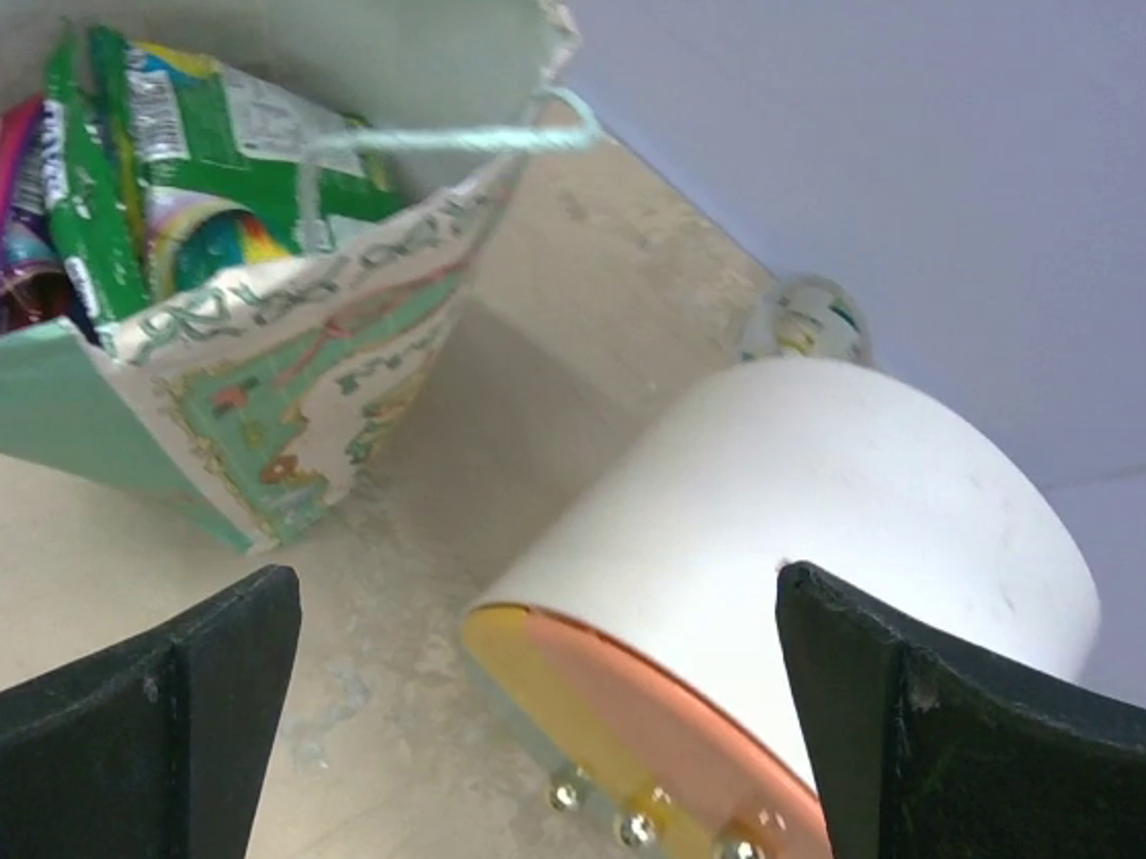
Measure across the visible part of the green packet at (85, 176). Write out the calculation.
Real size ≈ 2.2 cm
Opposite edges: (46, 188), (111, 170)
Size in the image = √((111 − 46)² + (188 − 170)²) = 67 px
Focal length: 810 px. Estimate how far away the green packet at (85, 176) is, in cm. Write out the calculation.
Depth = focal length × real size ÷ size in the image = 810 × 2.2 ÷ 67 = 26.6 cm
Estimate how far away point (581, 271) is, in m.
0.554
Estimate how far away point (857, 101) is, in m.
0.495
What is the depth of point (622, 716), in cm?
29.1
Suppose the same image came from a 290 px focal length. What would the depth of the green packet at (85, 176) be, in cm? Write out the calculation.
Depth = focal length × real size ÷ size in the image = 290 × 2.2 ÷ 67 = 9.5 cm
